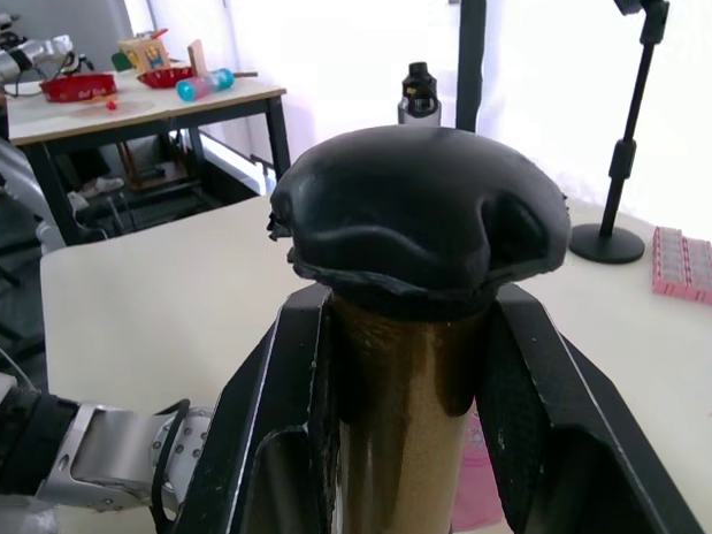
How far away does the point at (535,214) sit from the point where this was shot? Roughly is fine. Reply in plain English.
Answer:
I'd say 64 mm.
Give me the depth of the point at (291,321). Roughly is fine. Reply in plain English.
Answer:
It's about 74 mm away.
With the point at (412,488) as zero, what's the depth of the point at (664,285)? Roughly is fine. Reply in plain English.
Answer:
That's about 441 mm.
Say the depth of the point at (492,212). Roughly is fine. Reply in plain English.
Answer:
Somewhere near 63 mm.
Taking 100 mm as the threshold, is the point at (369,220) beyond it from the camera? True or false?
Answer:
false
